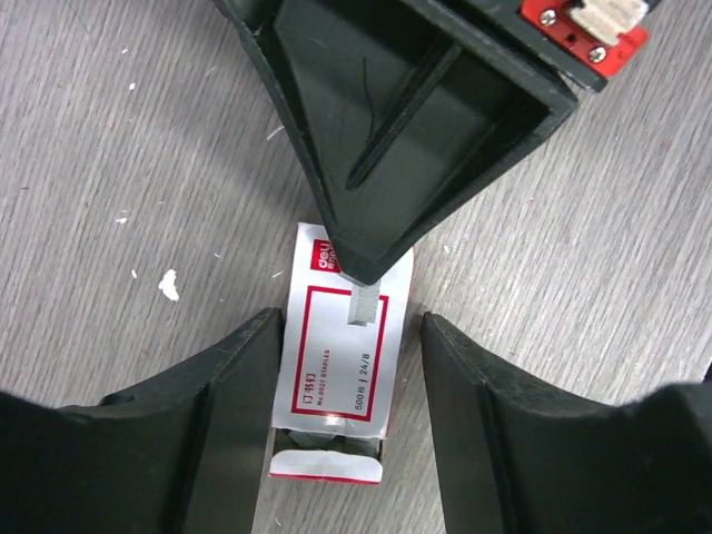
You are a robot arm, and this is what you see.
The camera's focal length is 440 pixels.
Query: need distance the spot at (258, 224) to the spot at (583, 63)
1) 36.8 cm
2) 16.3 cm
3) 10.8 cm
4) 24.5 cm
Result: 3
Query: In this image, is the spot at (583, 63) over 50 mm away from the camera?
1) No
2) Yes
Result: 2
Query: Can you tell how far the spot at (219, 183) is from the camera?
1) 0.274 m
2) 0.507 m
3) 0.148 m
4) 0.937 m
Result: 3
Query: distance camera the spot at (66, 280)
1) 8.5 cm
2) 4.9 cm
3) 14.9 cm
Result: 3
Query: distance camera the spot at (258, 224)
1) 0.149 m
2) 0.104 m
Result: 1
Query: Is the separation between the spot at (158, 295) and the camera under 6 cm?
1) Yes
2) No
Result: 2
